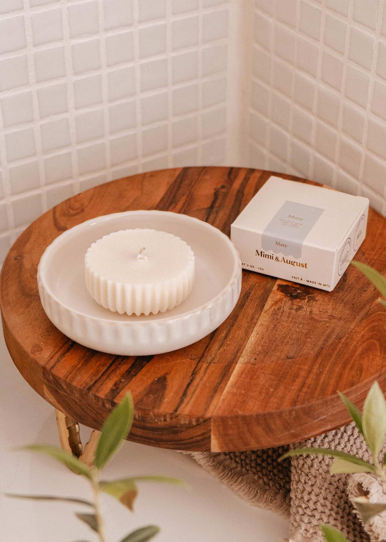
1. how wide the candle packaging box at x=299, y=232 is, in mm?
Approx. 78 millimetres
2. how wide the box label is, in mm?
Approx. 30 millimetres
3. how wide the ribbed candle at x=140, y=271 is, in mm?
Approx. 77 millimetres
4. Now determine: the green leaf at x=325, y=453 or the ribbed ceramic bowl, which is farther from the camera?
The ribbed ceramic bowl
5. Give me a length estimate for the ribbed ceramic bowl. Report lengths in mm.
Approx. 147 millimetres
